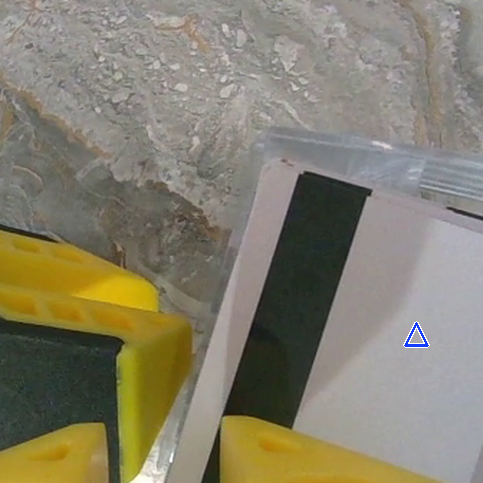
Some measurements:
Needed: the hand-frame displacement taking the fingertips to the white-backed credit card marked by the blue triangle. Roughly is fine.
Right: 42 millimetres / up: 17 millimetres / forward: 8 millimetres.
